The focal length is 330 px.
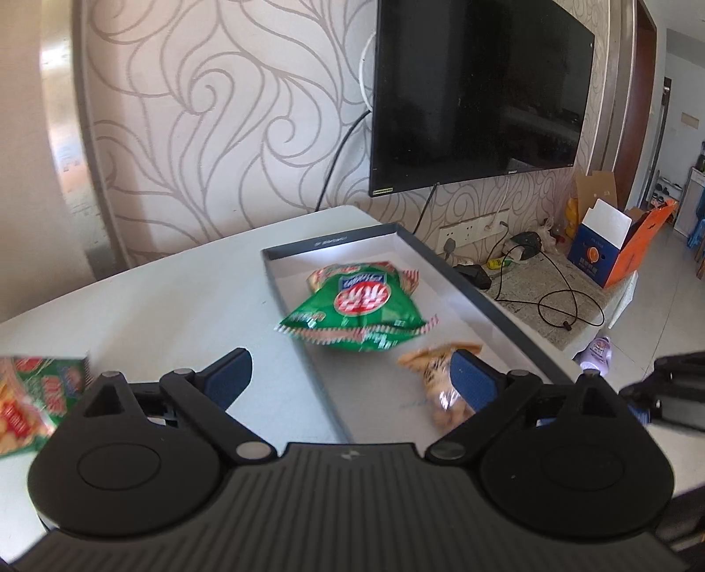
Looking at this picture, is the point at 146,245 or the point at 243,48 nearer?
the point at 243,48

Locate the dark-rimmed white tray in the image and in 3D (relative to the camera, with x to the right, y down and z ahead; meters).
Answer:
(458, 282), at (0.108, 0.007, 0.319)

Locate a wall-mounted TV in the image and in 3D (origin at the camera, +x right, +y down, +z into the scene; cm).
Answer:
(476, 88), at (26.0, -38.9, 57.0)

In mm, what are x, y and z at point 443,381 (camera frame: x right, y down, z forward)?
(65, 76, 220)

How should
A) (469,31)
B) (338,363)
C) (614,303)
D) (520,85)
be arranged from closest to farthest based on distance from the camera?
1. (338,363)
2. (469,31)
3. (520,85)
4. (614,303)

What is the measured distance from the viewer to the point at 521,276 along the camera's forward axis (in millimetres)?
1012

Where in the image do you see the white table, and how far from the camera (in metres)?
(168, 308), 0.323 metres

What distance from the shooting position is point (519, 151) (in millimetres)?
763

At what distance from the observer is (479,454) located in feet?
0.182

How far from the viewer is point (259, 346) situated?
0.946 feet

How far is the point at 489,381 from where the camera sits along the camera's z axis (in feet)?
0.348

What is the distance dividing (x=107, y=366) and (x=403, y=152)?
562 millimetres

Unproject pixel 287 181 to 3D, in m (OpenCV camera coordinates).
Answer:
(-0.117, -0.172, 0.576)

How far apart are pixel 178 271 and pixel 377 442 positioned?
317 millimetres

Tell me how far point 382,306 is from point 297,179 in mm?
425

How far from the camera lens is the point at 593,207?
1.058m

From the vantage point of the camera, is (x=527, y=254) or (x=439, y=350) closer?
(x=439, y=350)

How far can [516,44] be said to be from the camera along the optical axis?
550 millimetres

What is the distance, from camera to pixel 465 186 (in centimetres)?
84.2

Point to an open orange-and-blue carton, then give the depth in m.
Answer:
(613, 251), 0.903 m

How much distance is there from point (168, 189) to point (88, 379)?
34.8 centimetres
